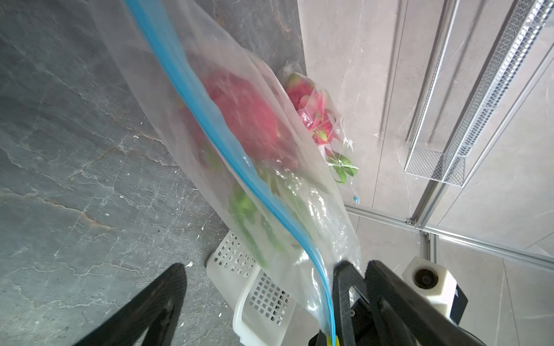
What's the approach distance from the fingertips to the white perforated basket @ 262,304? 8.0 in
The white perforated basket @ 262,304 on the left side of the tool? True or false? true
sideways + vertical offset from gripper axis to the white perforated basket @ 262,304 1.3 in left; 15.2 in down
